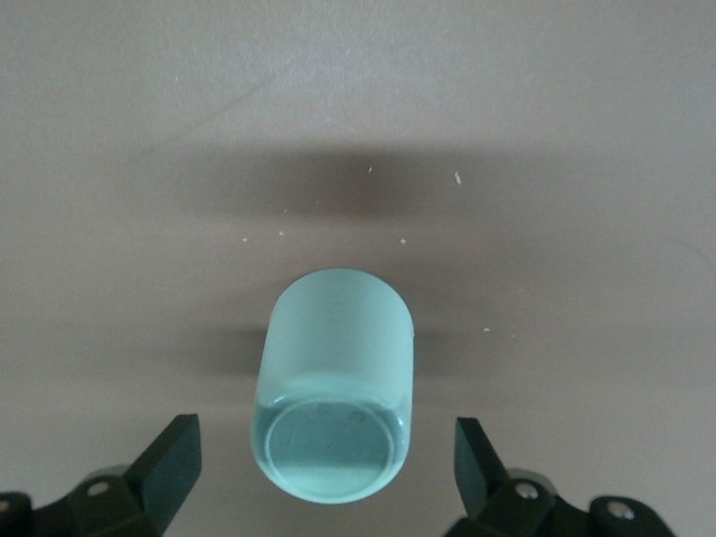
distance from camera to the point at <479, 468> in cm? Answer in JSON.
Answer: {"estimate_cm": 11.7}
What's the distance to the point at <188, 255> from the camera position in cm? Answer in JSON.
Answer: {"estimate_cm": 21.1}
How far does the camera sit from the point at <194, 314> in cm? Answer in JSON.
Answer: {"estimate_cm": 22.2}
